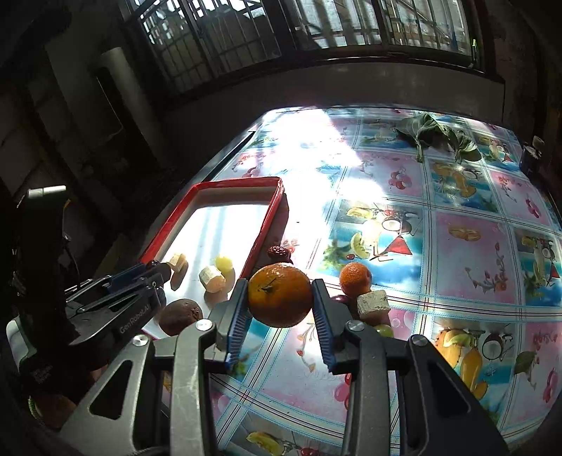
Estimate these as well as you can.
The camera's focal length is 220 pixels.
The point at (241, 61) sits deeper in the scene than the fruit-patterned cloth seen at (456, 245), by 42.4 inches.
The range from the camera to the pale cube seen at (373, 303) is 6.9 inches.
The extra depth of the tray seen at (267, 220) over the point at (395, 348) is 8.8 inches.
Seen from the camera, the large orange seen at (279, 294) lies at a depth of 4.1 inches.
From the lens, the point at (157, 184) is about 54.9 inches away.
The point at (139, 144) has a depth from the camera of 56.6 inches.
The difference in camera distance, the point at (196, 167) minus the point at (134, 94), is 26.6 inches.
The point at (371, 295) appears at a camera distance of 7.1 inches.
